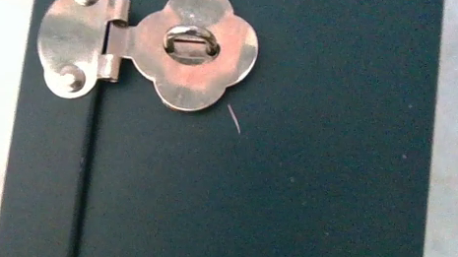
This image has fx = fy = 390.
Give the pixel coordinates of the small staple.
(191, 40)
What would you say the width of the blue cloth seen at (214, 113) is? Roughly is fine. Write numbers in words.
blue cloth not visible
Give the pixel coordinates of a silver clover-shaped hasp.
(159, 47)
